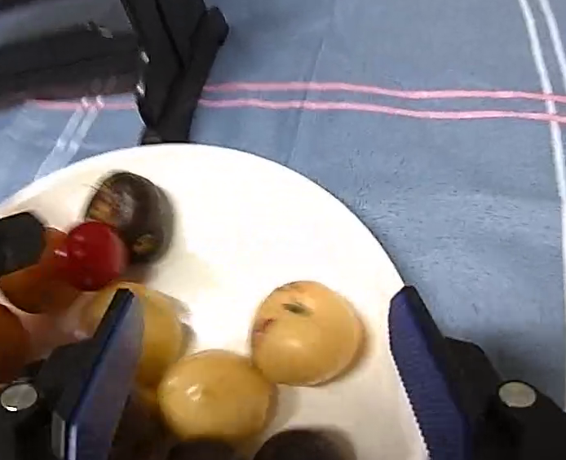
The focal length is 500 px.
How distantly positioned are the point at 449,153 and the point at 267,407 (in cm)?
13.9

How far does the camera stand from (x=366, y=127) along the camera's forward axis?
9.79 inches

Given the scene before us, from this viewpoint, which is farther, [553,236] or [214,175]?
[214,175]

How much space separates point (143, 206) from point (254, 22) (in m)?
0.18

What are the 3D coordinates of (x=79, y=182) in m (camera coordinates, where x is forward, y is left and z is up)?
(0.249, 0.107, 0.023)

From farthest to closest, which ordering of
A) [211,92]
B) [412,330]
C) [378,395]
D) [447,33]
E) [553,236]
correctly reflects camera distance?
1. [211,92]
2. [447,33]
3. [553,236]
4. [378,395]
5. [412,330]

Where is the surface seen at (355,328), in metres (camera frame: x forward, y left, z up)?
(0.175, -0.026, -0.035)

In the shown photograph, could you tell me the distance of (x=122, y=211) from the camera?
0.23 metres

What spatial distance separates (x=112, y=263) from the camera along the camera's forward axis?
0.687 feet

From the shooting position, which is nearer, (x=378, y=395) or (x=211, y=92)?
(x=378, y=395)

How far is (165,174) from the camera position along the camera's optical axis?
0.24 m

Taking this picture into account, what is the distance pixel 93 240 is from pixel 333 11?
22.0 cm

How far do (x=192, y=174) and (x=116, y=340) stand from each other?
147 mm

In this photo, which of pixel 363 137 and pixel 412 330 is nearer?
pixel 412 330

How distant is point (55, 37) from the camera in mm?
294

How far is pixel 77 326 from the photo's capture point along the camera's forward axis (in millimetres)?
210

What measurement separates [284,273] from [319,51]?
15.5 cm

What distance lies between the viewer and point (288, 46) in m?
0.31

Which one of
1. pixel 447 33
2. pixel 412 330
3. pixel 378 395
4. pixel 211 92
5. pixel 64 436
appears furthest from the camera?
pixel 211 92

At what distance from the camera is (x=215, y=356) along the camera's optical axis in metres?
0.17

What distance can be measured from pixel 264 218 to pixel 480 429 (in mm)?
153

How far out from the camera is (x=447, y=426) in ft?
0.27

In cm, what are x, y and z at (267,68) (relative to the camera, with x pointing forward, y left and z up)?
(30.0, 1.0, 10.0)
